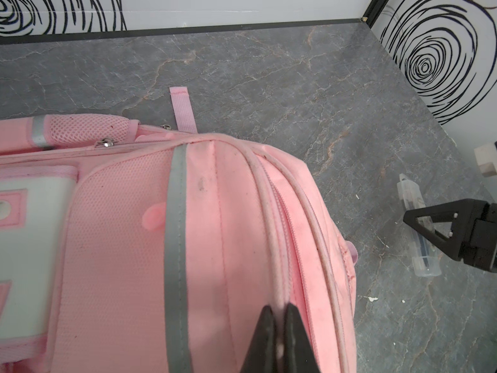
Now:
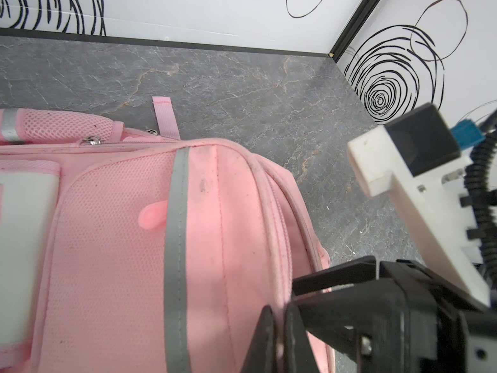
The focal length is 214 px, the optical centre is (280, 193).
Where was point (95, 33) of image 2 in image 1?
[117, 29]
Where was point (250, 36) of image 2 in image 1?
[270, 9]
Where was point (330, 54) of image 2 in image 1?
[363, 18]
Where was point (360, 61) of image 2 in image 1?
[400, 21]
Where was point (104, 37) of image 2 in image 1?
[125, 31]
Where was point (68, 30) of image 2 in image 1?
[92, 29]
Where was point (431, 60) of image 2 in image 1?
[495, 6]
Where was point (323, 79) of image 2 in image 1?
[354, 49]
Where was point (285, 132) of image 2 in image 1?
[309, 114]
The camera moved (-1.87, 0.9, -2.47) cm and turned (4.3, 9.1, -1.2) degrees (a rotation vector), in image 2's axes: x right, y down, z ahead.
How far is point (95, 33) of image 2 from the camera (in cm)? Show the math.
Same point in image 1: (117, 29)
Lens distortion: small, but non-square pixels can throw off triangulation
Depth by eye ≈ 36.3 cm
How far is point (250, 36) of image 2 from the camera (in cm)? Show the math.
Same point in image 1: (270, 9)
Lens distortion: small, but non-square pixels can throw off triangulation
Depth by eye ≈ 51.6 cm
